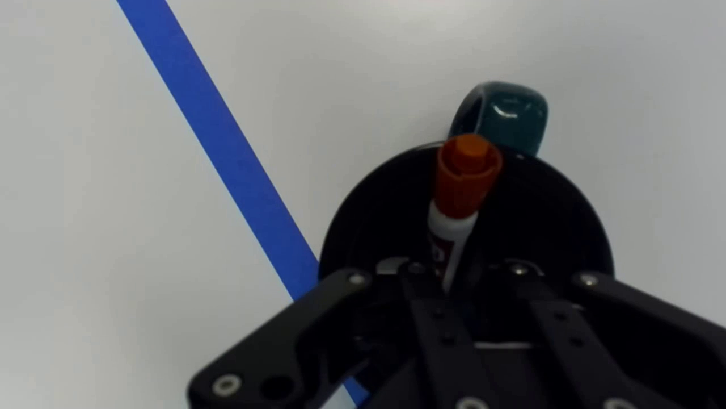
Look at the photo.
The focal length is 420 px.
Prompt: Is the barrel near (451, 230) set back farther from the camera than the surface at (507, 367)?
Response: Yes.

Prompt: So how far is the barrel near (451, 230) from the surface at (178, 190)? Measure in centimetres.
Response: 17.0

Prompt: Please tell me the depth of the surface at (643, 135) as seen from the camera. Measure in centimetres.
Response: 23.1

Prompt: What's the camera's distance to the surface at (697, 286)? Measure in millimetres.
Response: 236

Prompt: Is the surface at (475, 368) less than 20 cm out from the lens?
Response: Yes.

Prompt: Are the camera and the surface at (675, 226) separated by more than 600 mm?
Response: No.

